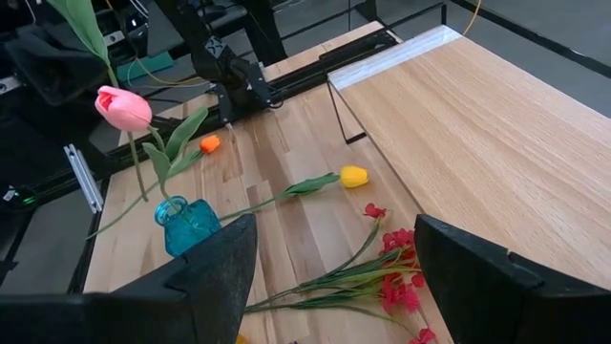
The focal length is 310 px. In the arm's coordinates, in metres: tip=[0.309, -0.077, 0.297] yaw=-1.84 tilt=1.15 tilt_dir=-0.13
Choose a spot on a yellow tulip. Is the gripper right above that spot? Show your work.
Yellow tulip: at (353, 175)
Going straight down, the gripper lands: below the picture
Error right in the picture ≈ -0.025 m
Error up in the picture ≈ 0.276 m
Picture right, in the arm's axes = (cos(yaw), sin(yaw)) = (cos(-1.84), sin(-1.84)) = (-0.266, -0.964)
Picture up, in the arm's axes = (-sin(yaw), cos(yaw)) = (0.964, -0.266)
Move = error right · picture right + error up · picture up = -0.025 · (-0.266, -0.964) + 0.276 · (0.964, -0.266) = (0.273, -0.049) m
Goal = tip + move = (0.309, -0.077) + (0.273, -0.049) = (0.582, -0.126) m
Length of the move = √(0.273² + (-0.049)²) = 0.277 m
Lined up (within 0.02 m)? 0.277 ≥ 0.02, so no
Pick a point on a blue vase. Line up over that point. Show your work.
Blue vase: at (189, 223)
Going straight down, the gripper lands: below the picture
Error right in the picture ≈ -0.246 m
Error up in the picture ≈ 0.182 m
Picture right, in the arm's axes = (cos(yaw), sin(yaw)) = (cos(-1.84), sin(-1.84)) = (-0.266, -0.964)
Picture up, in the arm's axes = (-sin(yaw), cos(yaw)) = (0.964, -0.266)
Move = error right · picture right + error up · picture up = -0.246 · (-0.266, -0.964) + 0.182 · (0.964, -0.266) = (0.241, 0.189) m
Goal = tip + move = (0.309, -0.077) + (0.241, 0.189) = (0.550, 0.112) m
Length of the move = √(0.241² + 0.189²) = 0.306 m
Lined up already (within 0.02 m)? 0.306 ≥ 0.02, so no
